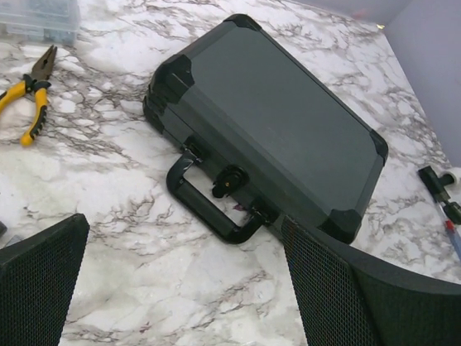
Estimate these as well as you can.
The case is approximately 31cm in width.
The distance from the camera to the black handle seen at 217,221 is 42cm.
